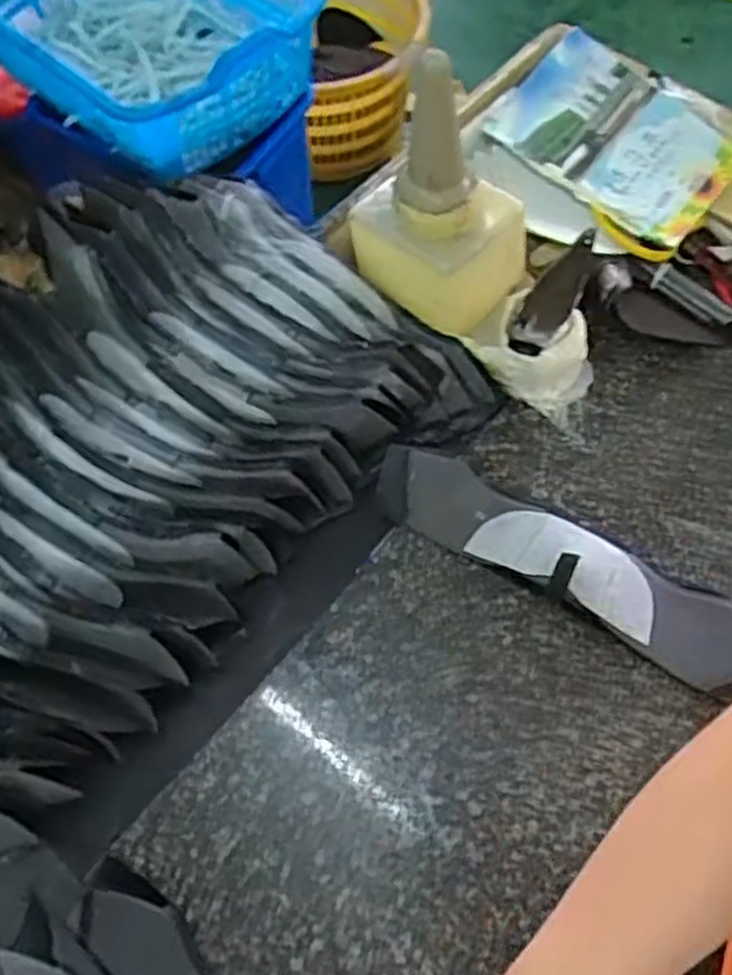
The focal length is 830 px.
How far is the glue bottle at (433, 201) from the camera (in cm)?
65.0
